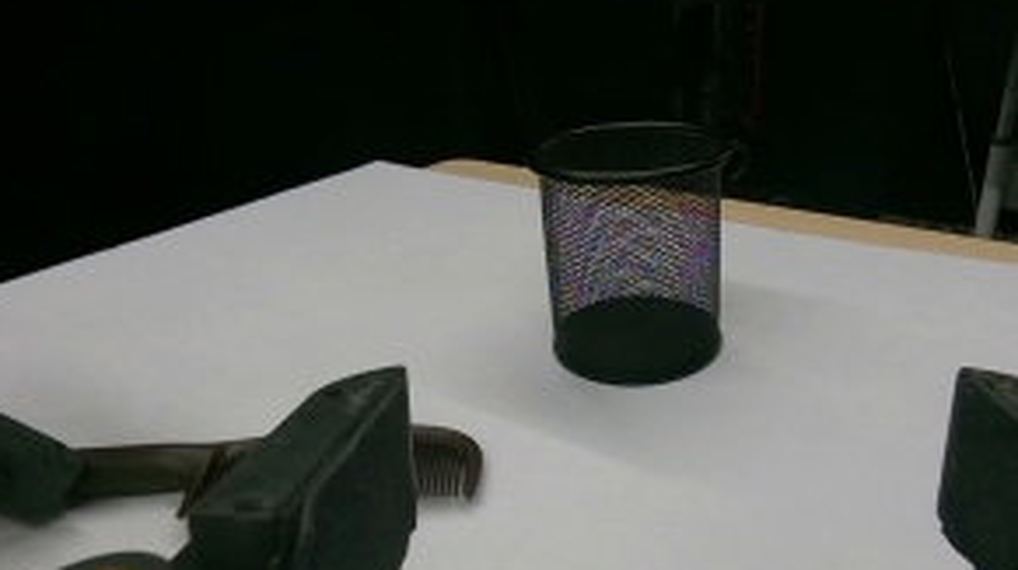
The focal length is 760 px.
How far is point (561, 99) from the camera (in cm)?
171.7
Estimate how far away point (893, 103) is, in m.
1.725
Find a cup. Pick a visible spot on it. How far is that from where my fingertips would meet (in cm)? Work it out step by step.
Where the fingertips would meet: at (671, 410), depth ≈ 11.2 cm
Cup: at (631, 173), depth ≈ 29.8 cm
Ahead = object depth − fingertip depth = 29.8 − 11.2 = 18.6 cm
Right of the fingertips ≈ -0.1 cm
Down from the fingertips ≈ -8.2 cm
Total distance = √(ahead² + right² + down²) = √(18.6² + (-0.1)² + (-8.2)²) = 20.3 cm
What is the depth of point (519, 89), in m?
1.574
